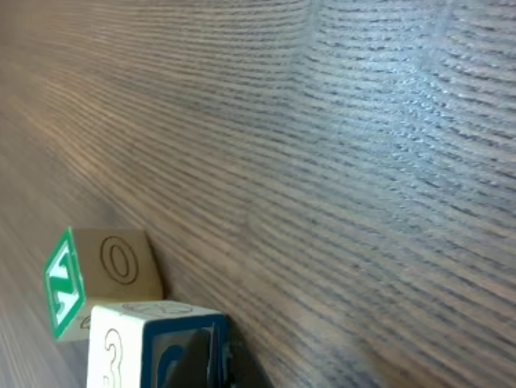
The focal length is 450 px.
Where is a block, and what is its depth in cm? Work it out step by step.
Location: (100, 271)
Opposite edges: (46, 287), (157, 274)
Size in the image = √((157 − 46)² + (287 − 274)²) = 112 px
Actual size ≈ 4.0 cm
Distance from the camera = focal length × actual size / size in the image = 450 × 4.0 / 112 = 16.1 cm
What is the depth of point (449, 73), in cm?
8.9
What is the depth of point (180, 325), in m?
0.119
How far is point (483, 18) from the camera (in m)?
0.085
